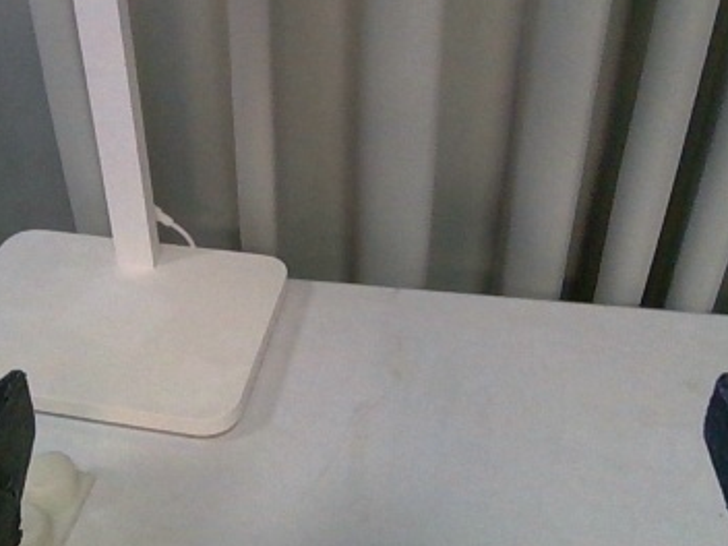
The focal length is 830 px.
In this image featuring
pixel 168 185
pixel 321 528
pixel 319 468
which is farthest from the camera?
pixel 168 185

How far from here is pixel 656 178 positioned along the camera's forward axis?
0.549m

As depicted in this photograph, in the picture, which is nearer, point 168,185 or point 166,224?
point 166,224

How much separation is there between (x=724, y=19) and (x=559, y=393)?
0.245 m

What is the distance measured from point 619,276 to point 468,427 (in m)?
0.196

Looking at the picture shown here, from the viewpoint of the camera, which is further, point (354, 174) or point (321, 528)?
point (354, 174)

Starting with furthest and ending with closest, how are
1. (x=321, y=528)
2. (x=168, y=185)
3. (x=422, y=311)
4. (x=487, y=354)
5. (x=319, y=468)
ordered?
(x=168, y=185) > (x=422, y=311) > (x=487, y=354) > (x=319, y=468) > (x=321, y=528)

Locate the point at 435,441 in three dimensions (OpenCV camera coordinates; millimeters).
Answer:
(38, 91, 462)

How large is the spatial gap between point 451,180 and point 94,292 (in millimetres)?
262

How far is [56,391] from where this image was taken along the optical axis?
452 millimetres

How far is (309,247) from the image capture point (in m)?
0.634

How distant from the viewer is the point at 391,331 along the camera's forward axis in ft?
1.767

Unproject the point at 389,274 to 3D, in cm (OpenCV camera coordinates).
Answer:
(1.8, 0.0, 62.1)

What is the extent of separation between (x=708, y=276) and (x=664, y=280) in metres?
0.040

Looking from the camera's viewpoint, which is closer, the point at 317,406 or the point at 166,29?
the point at 317,406

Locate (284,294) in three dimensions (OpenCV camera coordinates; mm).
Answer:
(-55, 15, 568)

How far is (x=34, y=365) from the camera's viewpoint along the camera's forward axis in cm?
46.8

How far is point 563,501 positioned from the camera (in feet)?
1.419

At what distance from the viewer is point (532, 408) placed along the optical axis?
0.488 m

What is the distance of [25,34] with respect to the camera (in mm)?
561

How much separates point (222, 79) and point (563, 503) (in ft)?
1.136

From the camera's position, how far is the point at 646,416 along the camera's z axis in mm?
487

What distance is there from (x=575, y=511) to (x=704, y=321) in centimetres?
19.6
